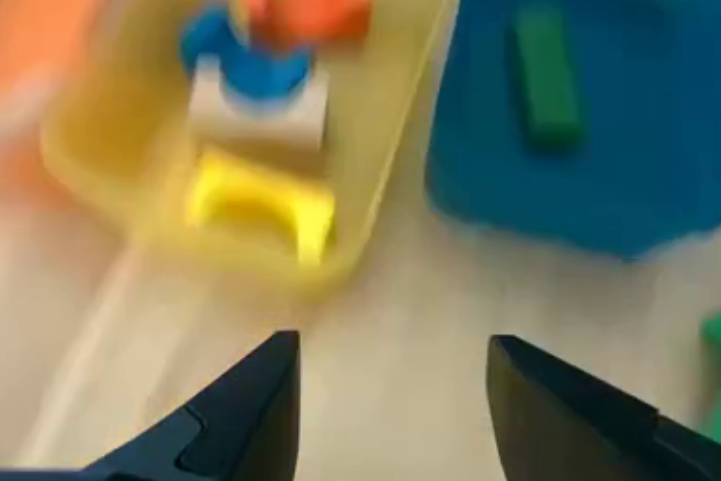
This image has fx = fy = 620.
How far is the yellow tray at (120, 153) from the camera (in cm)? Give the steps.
Physical size ≈ 14.3 cm
Edge pixels: (118, 3), (408, 111)
Size in pixels = √((408 − 118)² + (111 − 3)²) = 309 px
Distance = focal length × physical size / size in pixels = 620 × 14.3 / 309 = 28.7 cm
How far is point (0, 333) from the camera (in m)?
0.266
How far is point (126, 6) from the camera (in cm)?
25.1
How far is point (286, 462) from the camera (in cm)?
9.1
